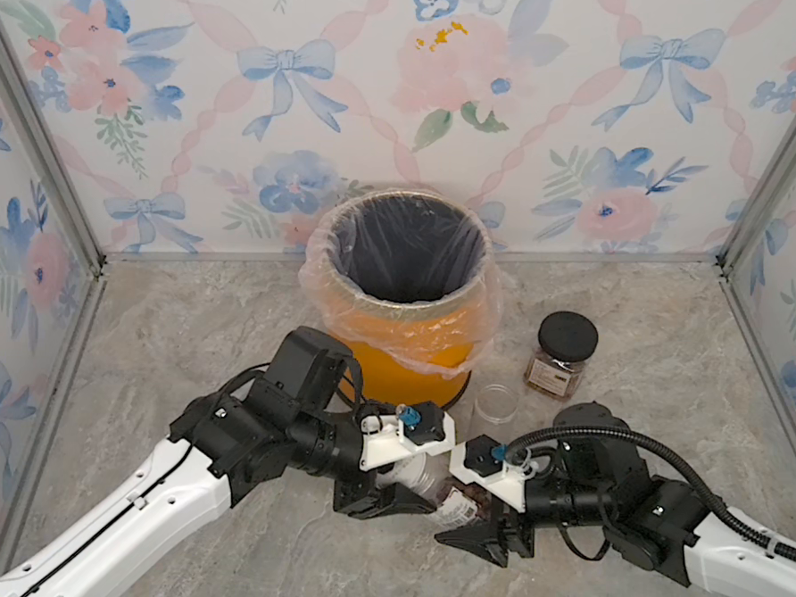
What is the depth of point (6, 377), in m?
1.00
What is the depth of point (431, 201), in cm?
95.0
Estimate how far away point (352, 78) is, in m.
1.00
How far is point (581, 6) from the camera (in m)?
0.92
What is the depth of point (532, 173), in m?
1.14
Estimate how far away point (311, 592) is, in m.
0.86
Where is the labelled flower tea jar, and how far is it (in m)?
(567, 335), 0.992 m
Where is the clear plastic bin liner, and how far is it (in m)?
(380, 269), 1.029 m
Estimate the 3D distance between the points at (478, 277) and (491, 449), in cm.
27.2
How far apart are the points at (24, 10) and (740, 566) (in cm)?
106.4
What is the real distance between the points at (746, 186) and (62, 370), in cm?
121.6
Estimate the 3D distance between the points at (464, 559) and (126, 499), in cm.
53.9
